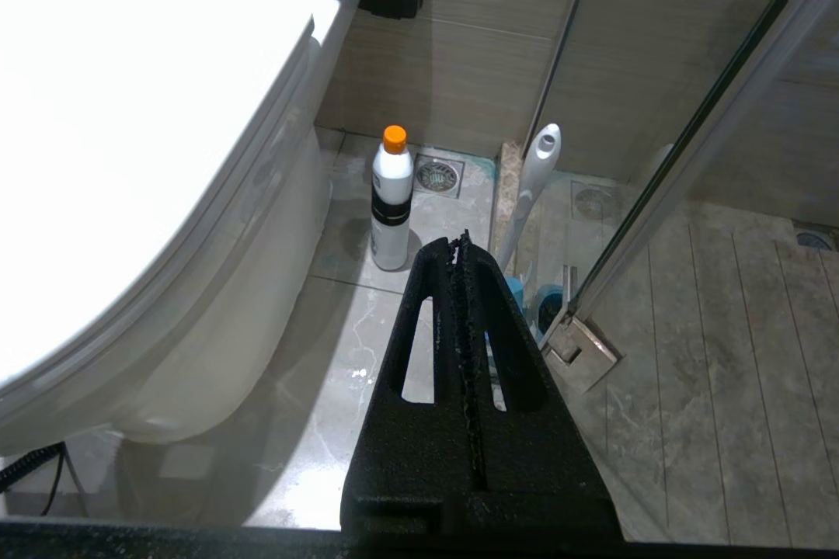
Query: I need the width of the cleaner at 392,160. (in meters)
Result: 0.056 meters
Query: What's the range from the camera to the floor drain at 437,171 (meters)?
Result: 0.970 meters
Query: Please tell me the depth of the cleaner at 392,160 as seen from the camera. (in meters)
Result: 0.672 meters
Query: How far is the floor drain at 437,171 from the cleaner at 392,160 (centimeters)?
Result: 31.3 centimeters
